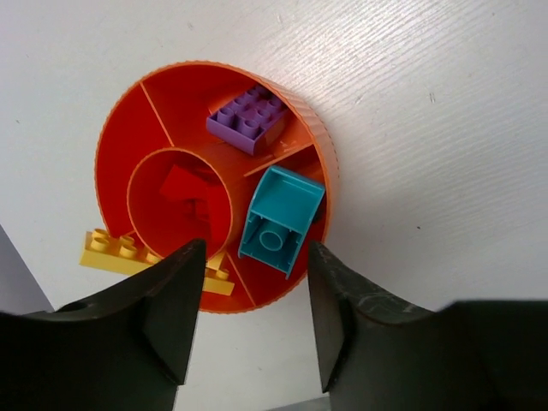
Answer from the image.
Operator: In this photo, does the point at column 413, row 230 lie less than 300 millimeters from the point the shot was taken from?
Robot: Yes.
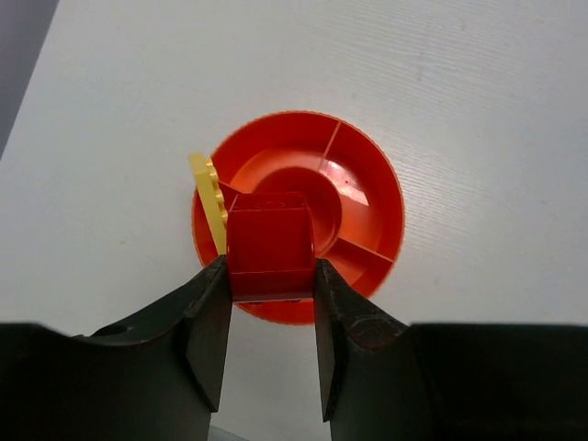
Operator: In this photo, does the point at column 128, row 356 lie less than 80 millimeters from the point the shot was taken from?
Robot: Yes.
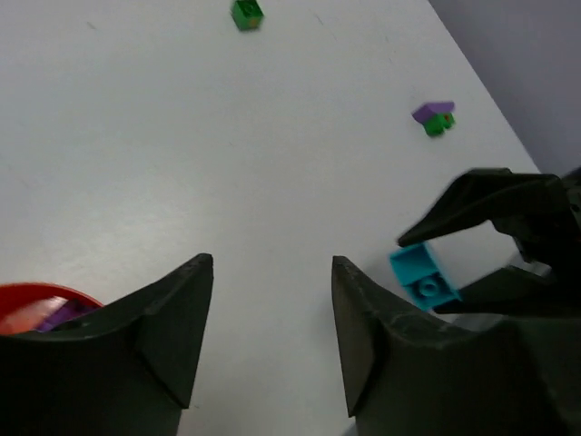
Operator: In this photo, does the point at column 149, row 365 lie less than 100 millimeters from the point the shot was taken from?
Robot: Yes.
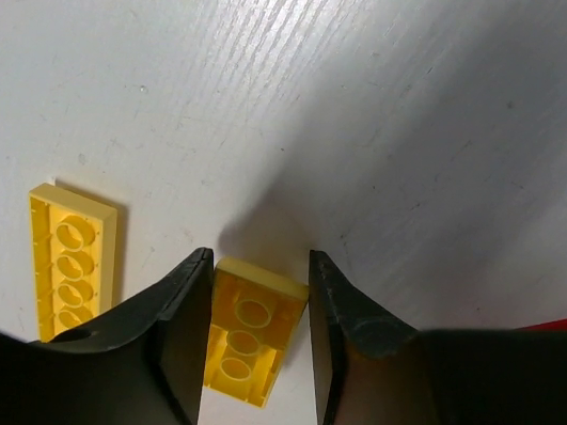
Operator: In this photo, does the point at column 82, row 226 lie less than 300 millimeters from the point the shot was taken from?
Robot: Yes.
